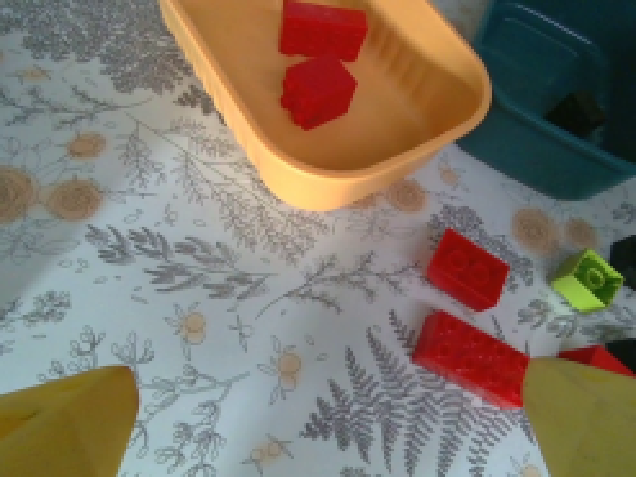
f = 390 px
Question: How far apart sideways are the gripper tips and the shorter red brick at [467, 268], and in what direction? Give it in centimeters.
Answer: 8.9 cm to the right

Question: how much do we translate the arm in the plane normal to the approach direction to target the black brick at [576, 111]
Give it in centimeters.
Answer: 20.7 cm to the right, 2.9 cm up

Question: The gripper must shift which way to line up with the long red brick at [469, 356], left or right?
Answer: Right

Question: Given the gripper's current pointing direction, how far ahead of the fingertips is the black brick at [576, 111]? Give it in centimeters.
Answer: Roughly 26.0 cm

